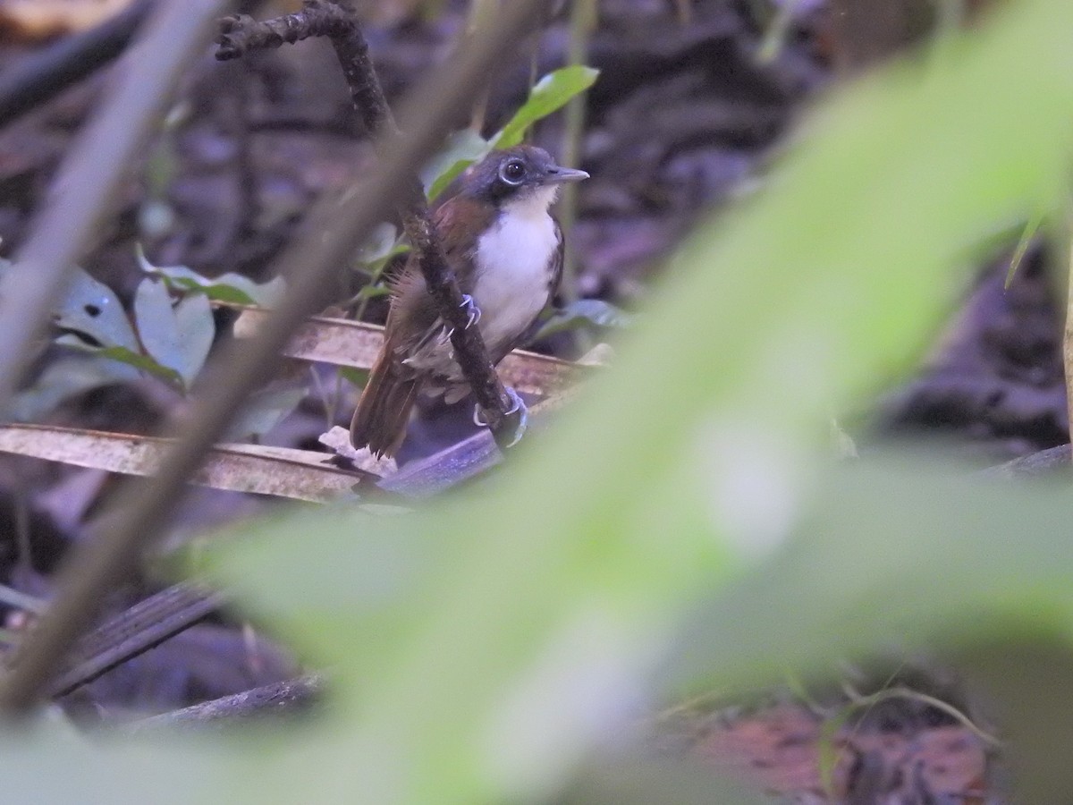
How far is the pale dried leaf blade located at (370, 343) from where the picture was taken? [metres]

~0.731 m.

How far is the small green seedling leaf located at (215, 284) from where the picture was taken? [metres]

~0.710 m.

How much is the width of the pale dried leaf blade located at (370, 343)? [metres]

~0.014 m.

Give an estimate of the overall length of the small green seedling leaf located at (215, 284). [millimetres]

~49 mm.

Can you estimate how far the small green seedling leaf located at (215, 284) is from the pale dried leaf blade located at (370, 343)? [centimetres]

~5.8 cm.

